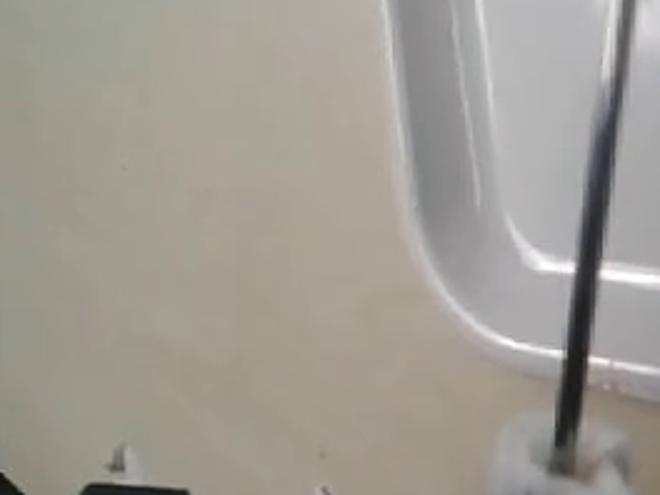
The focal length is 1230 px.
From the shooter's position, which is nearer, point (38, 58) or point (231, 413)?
point (231, 413)

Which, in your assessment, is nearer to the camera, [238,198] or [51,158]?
[238,198]

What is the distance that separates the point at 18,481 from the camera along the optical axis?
17.98 inches

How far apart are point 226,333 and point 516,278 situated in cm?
11.6

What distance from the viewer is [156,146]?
33.2 centimetres

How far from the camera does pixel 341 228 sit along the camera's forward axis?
27.2cm

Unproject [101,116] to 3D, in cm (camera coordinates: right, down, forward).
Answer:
(-6.2, -3.6, 35.3)

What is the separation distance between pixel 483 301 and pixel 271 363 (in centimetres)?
9.1

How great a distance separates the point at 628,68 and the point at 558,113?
18mm

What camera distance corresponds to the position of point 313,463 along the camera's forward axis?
300 millimetres

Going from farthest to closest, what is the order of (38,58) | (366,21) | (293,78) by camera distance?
(38,58), (293,78), (366,21)

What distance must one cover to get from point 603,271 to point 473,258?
0.031 m

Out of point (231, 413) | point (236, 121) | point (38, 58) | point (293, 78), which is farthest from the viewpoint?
point (38, 58)

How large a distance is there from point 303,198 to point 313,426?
0.183ft

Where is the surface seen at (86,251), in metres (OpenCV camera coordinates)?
(-0.071, 0.001, 0.378)

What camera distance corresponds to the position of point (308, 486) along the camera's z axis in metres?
0.304

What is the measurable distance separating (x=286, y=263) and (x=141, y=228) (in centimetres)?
6.9

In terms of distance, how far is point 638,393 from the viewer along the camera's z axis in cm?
20.1

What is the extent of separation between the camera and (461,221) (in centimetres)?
23.2

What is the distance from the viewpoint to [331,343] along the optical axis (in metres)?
0.284

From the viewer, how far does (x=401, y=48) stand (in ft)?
0.760

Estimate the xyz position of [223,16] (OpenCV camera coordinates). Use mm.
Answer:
(-24, -54, 294)

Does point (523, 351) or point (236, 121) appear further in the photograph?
point (236, 121)
